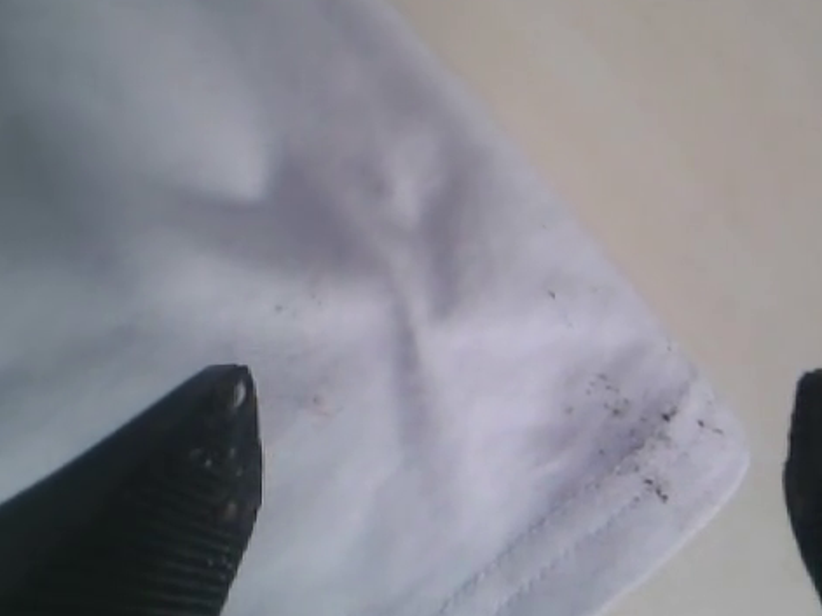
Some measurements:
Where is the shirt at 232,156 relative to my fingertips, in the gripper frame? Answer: left: 5.0 cm; up: 2.5 cm; forward: 4.4 cm
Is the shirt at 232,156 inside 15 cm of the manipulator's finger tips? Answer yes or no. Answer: yes
